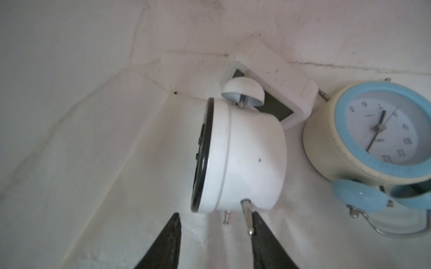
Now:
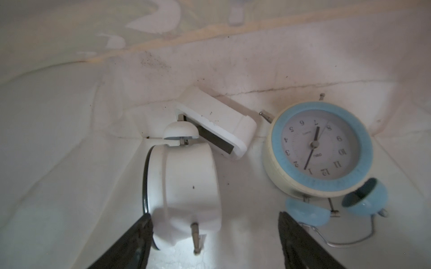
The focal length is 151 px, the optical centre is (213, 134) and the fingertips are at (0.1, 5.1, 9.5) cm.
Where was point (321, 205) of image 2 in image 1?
[379, 190]
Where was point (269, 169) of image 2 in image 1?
[318, 146]
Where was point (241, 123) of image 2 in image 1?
[306, 87]
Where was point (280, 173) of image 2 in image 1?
[339, 151]
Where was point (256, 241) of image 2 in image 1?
[293, 220]
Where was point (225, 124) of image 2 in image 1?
[292, 86]
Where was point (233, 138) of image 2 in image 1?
[300, 102]
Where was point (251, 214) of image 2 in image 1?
[288, 193]
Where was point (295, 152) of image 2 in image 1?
[354, 133]
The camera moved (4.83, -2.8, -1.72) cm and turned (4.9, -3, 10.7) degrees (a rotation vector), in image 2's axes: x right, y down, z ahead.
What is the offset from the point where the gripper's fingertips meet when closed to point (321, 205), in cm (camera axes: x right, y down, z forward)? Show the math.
Match in image 1: (379, 190)
Lens distortion: small
Without the rotation = (379, 190) rotated by (-4.9, 3, -10.7) degrees = (412, 173)
Parallax in x = 412 - 321 = 91 px
Pixels from centre = 412 - 213 = 199 px
Depth = (focal length * move right - pixels from centre * move ahead) / parallax = (151 * 4.83 - 199 * (-1.72)) / 91 = (729.33 - (-342.28)) / 91 = 1071.61 / 91 = 11.8 cm
Right of the camera ~ 8.4 cm
Down from the camera ~ 5.1 cm
From the fingertips = (right, down, depth) - fingertips = (8.4, 5.1, 11.8) - (0.1, 5.1, 9.5) = (8.3, 0.0, 2.3) cm
Would closing now pinch that exact spot? no
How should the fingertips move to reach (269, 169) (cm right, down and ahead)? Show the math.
Match in image 1: (318, 146)
Lens distortion: small
Without the rotation = (318, 146) rotated by (-4.9, 3, -10.7) degrees = (332, 138)
Parallax in x = 332 - 269 = 63 px
Pixels from centre = 332 - 213 = 119 px
Depth = (focal length * move right - pixels from centre * move ahead) / parallax = (151 * 4.83 - 119 * (-1.72)) / 63 = (729.33 - (-204.68)) / 63 = 934.01 / 63 = 14.8 cm
Right of the camera ~ 5.5 cm
Down from the camera ~ 3.2 cm
From the fingertips = (right, down, depth) - fingertips = (5.5, 3.2, 14.8) - (0.1, 5.1, 9.5) = (5.4, -1.9, 5.3) cm
Would closing now pinch that exact spot? no
